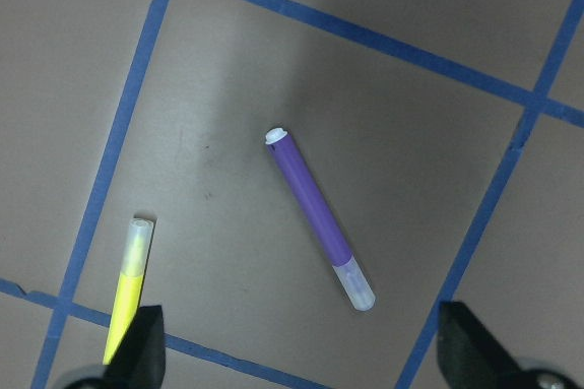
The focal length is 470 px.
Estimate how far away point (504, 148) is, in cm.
30.2
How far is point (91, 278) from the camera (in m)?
0.320
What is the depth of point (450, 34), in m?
0.289
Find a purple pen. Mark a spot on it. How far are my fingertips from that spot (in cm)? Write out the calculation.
Where the fingertips would meet: at (298, 316), depth ≈ 16.0 cm
Purple pen: at (280, 142), depth ≈ 28.9 cm
Ahead = object depth - fingertip depth = 28.9 - 16.0 = 12.9 cm
Right of the fingertips ≈ -0.1 cm
Down from the fingertips ≈ -6.0 cm
Total distance = √(ahead² + right² + down²) = √(12.9² + (-0.1)² + (-6.0)²) = 14.2 cm
